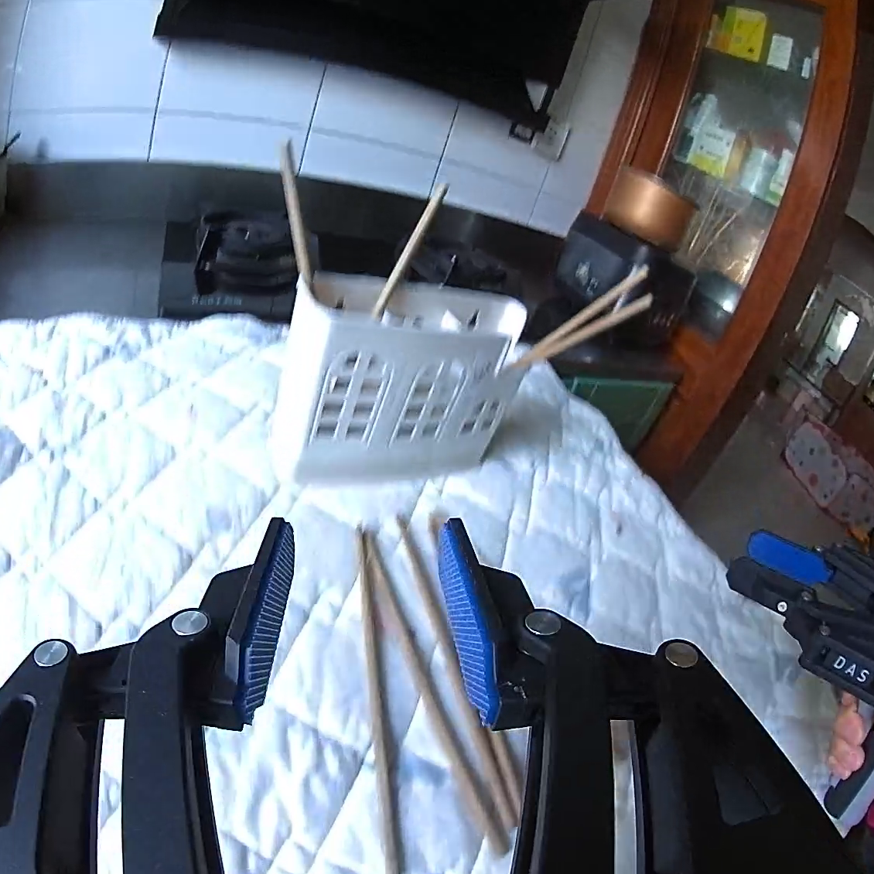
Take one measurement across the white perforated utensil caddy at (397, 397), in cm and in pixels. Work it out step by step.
Physical size ~ 15.4 cm
Edges: (388, 478), (412, 284)
Size in pixels = sqrt((412 - 388)**2 + (478 - 284)**2) = 195 px
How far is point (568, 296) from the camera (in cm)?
102.3
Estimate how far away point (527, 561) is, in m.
0.350
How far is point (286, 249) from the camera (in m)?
0.747
